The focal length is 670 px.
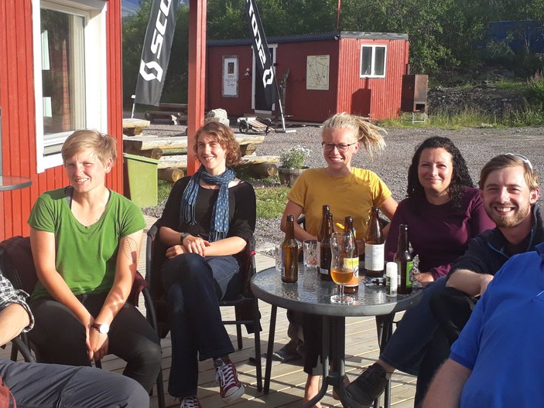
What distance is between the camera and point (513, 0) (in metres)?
32.6

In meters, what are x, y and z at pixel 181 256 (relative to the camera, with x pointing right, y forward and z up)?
(-0.39, 2.85, -0.22)

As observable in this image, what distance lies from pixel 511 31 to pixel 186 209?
95.8ft

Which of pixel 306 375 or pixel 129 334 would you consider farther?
pixel 306 375

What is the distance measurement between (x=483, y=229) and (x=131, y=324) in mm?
1449

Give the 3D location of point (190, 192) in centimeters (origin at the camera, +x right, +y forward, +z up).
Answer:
(-38, 314, 5)

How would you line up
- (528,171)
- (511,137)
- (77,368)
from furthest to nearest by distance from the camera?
(511,137)
(528,171)
(77,368)

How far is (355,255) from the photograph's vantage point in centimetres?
274

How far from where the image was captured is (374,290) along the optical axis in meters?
2.60

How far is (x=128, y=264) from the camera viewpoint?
8.59ft

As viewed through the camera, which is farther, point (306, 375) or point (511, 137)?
point (511, 137)

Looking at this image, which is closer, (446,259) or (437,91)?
(446,259)

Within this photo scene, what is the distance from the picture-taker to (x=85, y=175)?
101 inches

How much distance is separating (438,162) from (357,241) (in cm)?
48

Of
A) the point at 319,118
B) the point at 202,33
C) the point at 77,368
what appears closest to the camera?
the point at 77,368

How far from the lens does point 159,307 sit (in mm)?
3066

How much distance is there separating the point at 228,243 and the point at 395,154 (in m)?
10.9

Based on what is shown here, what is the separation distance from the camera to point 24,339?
2.25 meters

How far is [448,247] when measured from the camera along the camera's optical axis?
283cm

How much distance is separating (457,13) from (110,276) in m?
29.1

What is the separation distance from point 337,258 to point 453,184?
0.64 meters

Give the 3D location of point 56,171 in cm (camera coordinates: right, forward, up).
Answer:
(-180, 550, 27)

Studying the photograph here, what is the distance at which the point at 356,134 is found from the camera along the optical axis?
3130 millimetres
